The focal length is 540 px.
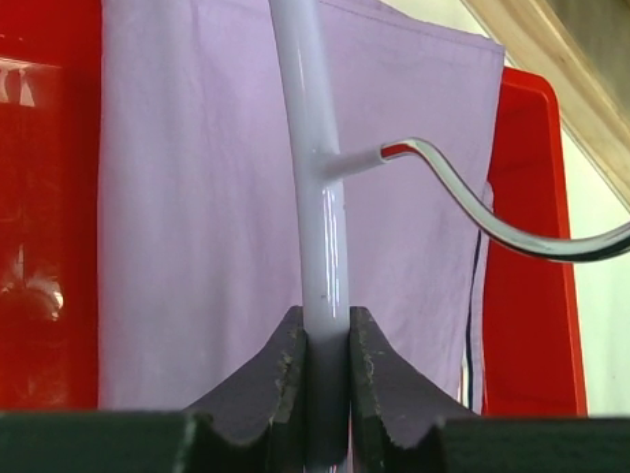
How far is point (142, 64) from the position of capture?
21.2 centimetres

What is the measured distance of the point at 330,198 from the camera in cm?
12.1

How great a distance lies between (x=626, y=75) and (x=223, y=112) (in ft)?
1.778

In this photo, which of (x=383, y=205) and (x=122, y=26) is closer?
(x=122, y=26)

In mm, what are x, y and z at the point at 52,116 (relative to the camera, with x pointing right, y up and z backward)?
(-122, 56, -251)

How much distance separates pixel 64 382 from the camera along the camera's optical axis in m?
0.240

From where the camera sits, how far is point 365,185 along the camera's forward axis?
10.89 inches

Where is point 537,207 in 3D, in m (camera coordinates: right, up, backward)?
(0.161, 0.022, -0.378)

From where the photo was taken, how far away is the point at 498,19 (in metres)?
0.451

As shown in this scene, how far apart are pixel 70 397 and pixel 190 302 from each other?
0.079m

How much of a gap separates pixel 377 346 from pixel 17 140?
208mm

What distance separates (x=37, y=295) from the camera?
9.40 inches

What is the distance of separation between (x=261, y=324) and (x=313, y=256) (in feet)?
0.425

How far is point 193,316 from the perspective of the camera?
0.218 meters

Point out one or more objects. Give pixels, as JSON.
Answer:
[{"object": "metal hook", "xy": [601, 246]}]

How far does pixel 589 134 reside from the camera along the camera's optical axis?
1.662 ft

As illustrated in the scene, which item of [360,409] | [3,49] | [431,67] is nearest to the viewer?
[360,409]

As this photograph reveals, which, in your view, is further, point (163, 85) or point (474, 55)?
point (474, 55)
